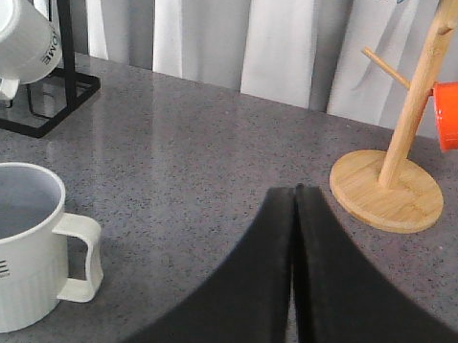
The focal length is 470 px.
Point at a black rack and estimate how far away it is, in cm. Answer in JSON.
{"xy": [78, 85], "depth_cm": 62.6}
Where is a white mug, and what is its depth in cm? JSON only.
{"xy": [20, 205], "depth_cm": 37.4}
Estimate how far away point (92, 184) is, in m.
0.49
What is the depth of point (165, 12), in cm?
66.4
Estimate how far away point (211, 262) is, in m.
0.43
